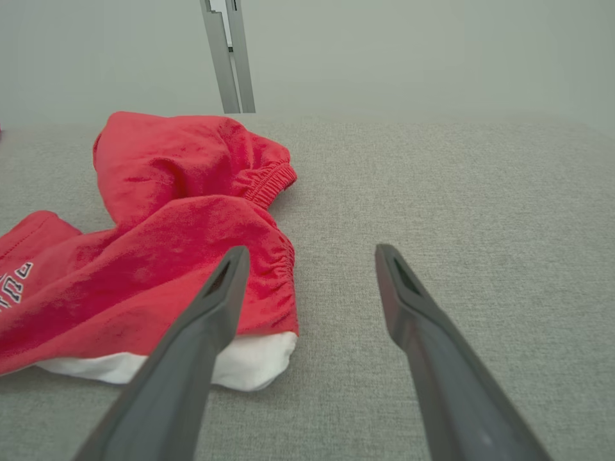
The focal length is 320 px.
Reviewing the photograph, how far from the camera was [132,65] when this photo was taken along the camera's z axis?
2.260ft

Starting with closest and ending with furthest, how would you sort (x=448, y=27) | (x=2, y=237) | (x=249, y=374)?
(x=249, y=374) < (x=2, y=237) < (x=448, y=27)

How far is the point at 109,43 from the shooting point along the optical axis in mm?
661

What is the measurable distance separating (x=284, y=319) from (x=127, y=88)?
2.605ft

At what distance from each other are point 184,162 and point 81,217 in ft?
0.422

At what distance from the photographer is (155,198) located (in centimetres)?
17.3

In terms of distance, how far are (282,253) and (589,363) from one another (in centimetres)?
16.8

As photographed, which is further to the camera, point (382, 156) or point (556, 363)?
point (382, 156)

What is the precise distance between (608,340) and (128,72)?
88.3 cm

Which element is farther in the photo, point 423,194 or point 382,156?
point 382,156

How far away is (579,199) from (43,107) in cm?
105.0

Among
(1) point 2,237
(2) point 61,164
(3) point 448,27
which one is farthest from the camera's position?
(3) point 448,27

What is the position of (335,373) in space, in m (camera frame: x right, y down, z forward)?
(0.014, 0.074, 0.164)

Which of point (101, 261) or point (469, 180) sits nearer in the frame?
point (101, 261)

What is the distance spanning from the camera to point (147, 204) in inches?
6.65

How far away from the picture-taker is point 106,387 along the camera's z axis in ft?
0.535

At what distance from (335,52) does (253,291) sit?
25.35 inches

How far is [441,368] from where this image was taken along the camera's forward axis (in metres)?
0.068

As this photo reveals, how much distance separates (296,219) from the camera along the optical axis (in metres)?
0.243

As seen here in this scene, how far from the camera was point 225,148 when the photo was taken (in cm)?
21.7

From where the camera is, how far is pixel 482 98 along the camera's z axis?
2.295 ft

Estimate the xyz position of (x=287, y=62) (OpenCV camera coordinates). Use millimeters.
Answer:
(-43, -361, 675)

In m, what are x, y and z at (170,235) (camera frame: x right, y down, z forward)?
(-0.071, 0.003, 0.161)
